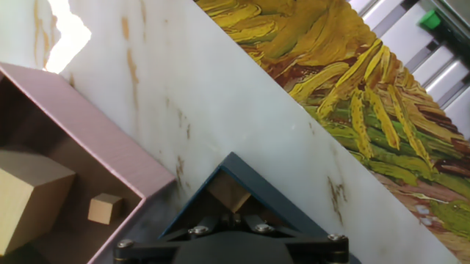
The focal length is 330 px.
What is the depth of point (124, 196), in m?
0.30
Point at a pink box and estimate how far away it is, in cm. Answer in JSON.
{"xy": [95, 144], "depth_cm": 24.0}
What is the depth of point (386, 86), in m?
0.28
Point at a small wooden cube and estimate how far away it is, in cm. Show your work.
Position in the image: (106, 202)
Opposite edges: (102, 222), (107, 194)
Apparent span = sqrt((107 - 102)^2 + (222 - 194)^2) = 28 px
Real span ≈ 2.4 cm
Depth = focal length * real span / apparent span = 330 * 2.4 / 28 = 28.3 cm
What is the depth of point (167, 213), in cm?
30.0
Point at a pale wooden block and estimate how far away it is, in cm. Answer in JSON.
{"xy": [37, 180], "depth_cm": 25.8}
